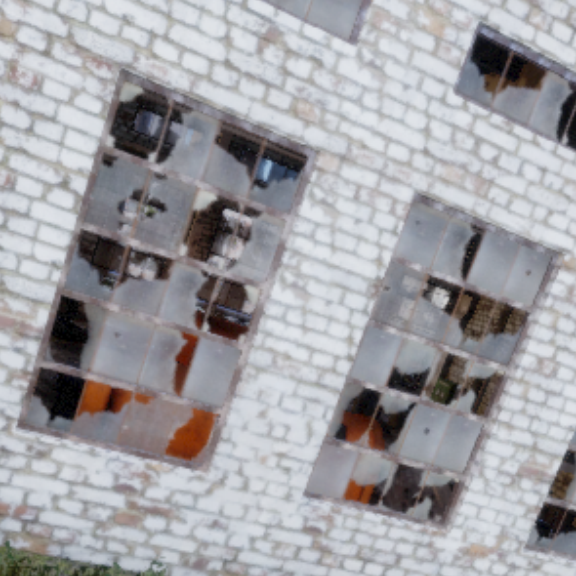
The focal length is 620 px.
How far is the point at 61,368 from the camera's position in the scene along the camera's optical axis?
8786 millimetres

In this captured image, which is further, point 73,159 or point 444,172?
point 444,172

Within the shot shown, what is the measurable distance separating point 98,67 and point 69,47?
41 centimetres

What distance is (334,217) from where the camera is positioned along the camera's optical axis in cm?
945

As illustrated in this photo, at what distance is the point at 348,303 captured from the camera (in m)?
9.66

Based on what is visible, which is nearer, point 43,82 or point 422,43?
point 43,82

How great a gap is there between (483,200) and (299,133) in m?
3.10

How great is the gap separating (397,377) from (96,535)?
43079mm

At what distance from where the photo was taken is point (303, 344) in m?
9.54

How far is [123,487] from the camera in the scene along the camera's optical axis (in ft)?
29.7

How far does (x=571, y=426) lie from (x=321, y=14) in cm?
1057

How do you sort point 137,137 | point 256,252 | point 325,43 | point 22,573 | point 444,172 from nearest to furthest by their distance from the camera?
1. point 22,573
2. point 325,43
3. point 444,172
4. point 137,137
5. point 256,252

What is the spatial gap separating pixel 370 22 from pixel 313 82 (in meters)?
1.15

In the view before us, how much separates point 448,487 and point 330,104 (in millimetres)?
8929

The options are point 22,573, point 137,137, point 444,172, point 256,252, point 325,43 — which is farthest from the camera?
point 256,252

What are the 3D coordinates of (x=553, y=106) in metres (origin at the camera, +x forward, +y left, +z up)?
(17.23, -6.89, 4.58)

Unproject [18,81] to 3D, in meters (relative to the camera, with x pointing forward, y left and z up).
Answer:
(8.18, 3.41, 2.54)

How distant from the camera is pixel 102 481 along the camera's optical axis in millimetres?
8961

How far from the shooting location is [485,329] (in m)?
28.6

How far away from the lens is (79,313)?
1032 inches

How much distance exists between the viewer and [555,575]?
11.3m

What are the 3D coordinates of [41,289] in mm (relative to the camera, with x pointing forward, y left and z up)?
(8487, 3364, -77)

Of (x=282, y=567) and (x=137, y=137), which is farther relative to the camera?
(x=137, y=137)
